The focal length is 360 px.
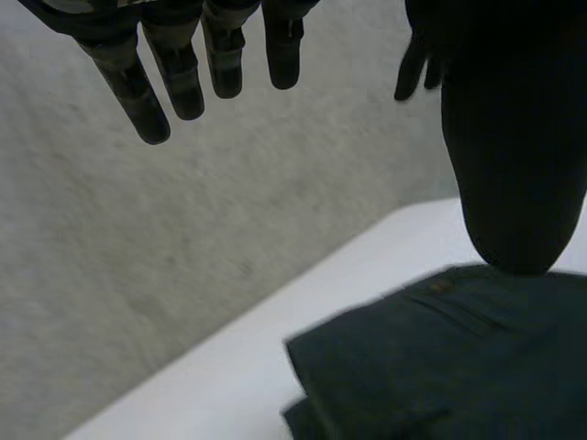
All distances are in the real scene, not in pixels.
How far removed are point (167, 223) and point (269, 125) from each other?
0.284 metres

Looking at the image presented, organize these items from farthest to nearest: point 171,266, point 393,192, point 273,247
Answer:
point 393,192 → point 273,247 → point 171,266

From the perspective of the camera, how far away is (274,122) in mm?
734

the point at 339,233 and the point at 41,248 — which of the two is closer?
the point at 41,248

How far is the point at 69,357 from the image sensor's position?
51.3cm

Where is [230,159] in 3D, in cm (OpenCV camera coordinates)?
(-11.9, -12.0, 67.4)

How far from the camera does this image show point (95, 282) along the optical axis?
1.772 ft

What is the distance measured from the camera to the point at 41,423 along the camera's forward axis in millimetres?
490

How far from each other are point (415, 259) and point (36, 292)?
1.793 feet

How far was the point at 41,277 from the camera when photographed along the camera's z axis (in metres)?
0.505

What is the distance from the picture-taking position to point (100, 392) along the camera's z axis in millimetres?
530

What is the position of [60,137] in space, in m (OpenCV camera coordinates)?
(-0.348, -0.127, 0.533)

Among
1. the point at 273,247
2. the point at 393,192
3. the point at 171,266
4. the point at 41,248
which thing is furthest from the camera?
the point at 393,192

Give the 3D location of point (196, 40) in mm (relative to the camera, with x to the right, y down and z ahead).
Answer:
(-180, -336, 659)

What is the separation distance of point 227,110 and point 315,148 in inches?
8.22

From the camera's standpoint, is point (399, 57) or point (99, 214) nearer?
point (99, 214)

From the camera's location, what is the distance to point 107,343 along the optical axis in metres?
0.541

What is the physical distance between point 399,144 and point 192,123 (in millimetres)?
537

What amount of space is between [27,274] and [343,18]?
830 millimetres

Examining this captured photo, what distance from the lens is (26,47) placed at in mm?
520

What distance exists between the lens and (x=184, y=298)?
23.91 inches

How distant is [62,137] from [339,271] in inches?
19.36

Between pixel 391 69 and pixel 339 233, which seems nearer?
pixel 339 233
